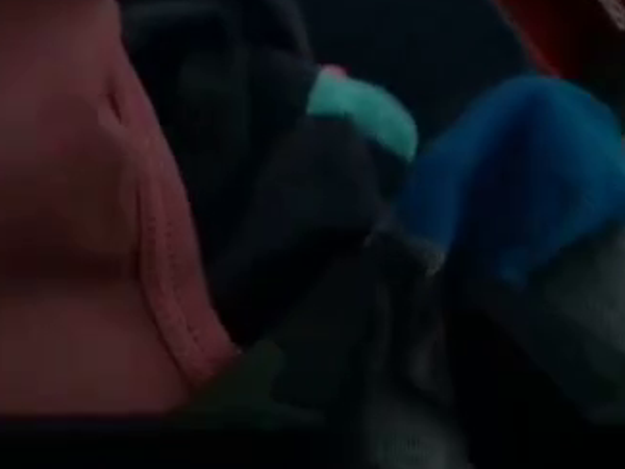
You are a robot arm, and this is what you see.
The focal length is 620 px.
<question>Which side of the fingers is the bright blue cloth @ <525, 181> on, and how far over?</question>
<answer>right: 1.9 cm</answer>
